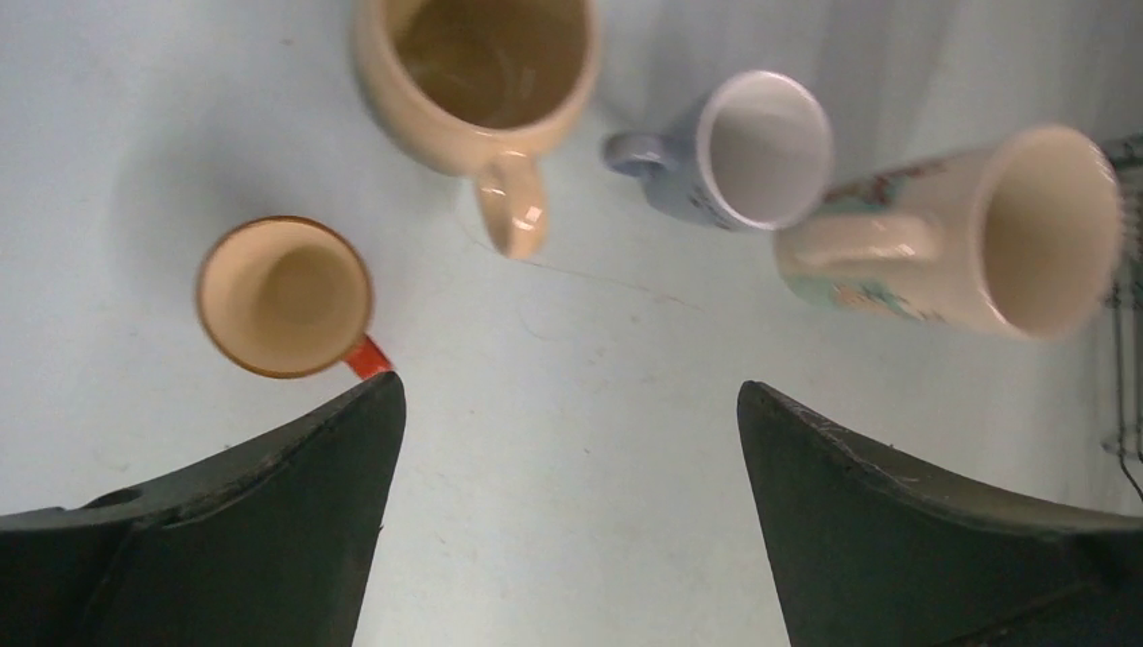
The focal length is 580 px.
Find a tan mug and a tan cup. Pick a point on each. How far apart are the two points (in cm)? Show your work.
Tan mug: pixel (969, 241), depth: about 23.4 cm
Tan cup: pixel (283, 276), depth: about 25.6 cm
Gap across the image: about 29.1 cm
Depth gap = 25.6 - 23.4 = 2.2 cm
Distance = sqrt(gap across the image^2 + depth gap^2) = sqrt(29.1^2 + 2.2^2) = 29.2 cm
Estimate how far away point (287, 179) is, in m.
0.274
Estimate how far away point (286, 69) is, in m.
0.270
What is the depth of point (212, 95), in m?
0.261
